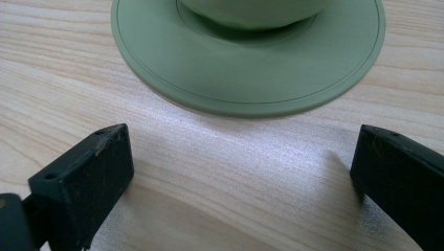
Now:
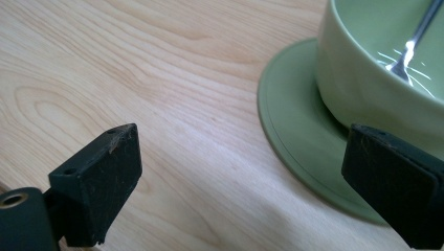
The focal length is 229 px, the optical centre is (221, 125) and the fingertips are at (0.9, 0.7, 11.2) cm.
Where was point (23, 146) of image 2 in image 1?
out of view
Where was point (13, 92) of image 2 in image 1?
out of view
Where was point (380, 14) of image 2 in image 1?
out of view
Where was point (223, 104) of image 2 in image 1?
[71, 32]
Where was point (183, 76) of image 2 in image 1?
[20, 12]
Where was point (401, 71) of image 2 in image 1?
out of view
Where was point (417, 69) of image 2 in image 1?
out of view
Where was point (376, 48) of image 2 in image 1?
out of view
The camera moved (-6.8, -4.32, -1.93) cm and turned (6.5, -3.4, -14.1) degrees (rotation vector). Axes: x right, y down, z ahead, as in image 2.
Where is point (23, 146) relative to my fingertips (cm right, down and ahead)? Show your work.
In image 1: out of view, so can't triangulate
Depth by eye ~ 13.8 cm
Right of the camera ~ -12.1 cm
Down from the camera ~ 1.3 cm
Offset = (right, down, depth) - fingertips = (-12.1, 1.3, 13.8) - (0.9, 0.7, 11.2) = (-13.0, 0.6, 2.6) cm
If I closed now, would that point be between the fingertips? no
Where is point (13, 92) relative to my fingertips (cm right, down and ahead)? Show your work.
In image 1: out of view, so can't triangulate
Depth by eye ~ 15.9 cm
Right of the camera ~ -14.7 cm
Down from the camera ~ -2.3 cm
Offset = (right, down, depth) - fingertips = (-14.7, -2.3, 15.9) - (0.9, 0.7, 11.2) = (-15.6, -3.0, 4.7) cm
If I closed now, would that point be between the fingertips? no
